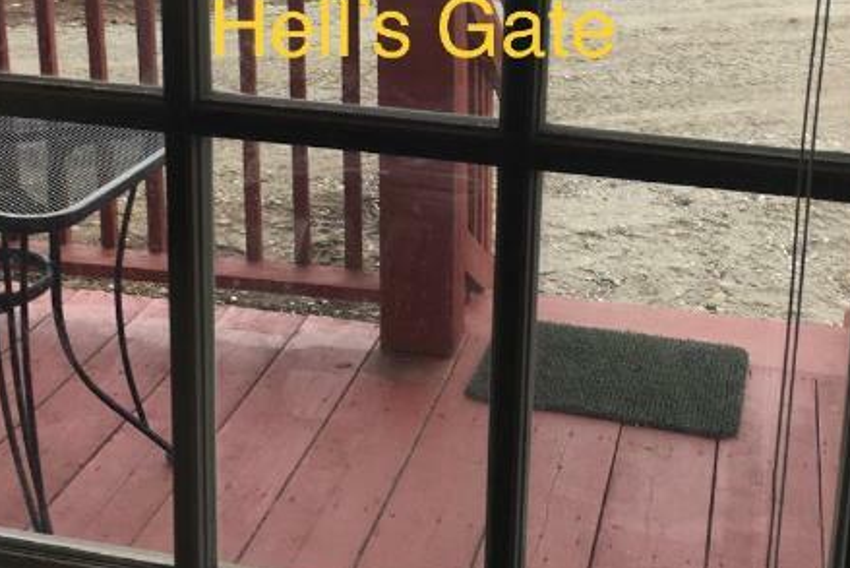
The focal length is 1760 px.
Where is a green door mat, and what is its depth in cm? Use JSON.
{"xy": [634, 378], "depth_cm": 459.4}
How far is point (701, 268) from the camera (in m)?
4.443
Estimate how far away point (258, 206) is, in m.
4.697
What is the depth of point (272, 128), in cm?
458.8
